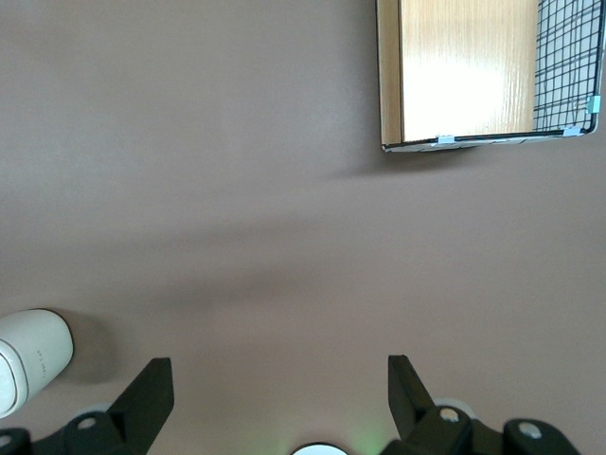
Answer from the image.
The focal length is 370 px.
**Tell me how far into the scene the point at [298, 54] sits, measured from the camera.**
Looking through the camera, the point at [298, 54] is about 22.6 in away.

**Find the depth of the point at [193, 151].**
The distance between the lens and the point at [193, 151] is 23.7 in.

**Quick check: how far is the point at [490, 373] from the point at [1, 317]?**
The Euclidean distance from the point at [490, 373] to the point at [1, 317] measures 35.4 in.

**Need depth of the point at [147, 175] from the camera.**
The point at [147, 175] appears at a camera distance of 24.0 in.

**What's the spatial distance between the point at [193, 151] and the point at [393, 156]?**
The point at [393, 156] lies at a distance from the point at [193, 151] of about 13.0 in.

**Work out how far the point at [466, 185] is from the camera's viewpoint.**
As far as I can tell, the point at [466, 185] is 23.8 in from the camera.

